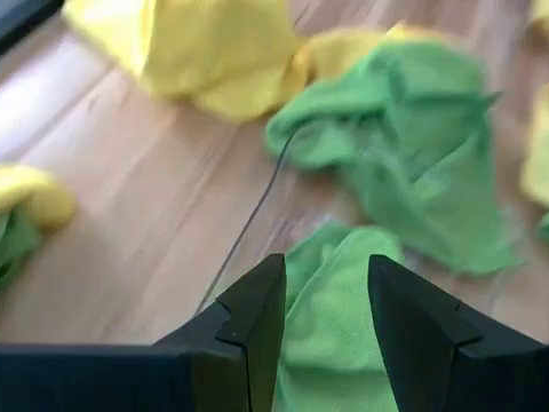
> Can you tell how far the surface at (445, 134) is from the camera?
354 millimeters
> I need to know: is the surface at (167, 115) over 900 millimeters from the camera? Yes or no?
No
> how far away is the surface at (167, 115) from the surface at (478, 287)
342 millimeters
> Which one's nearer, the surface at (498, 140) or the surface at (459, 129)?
The surface at (459, 129)
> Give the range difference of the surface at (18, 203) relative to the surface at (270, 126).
-102 millimeters
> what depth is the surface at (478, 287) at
327 millimeters
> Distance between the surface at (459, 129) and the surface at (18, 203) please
377 millimeters
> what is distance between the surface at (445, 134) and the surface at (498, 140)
107 millimeters
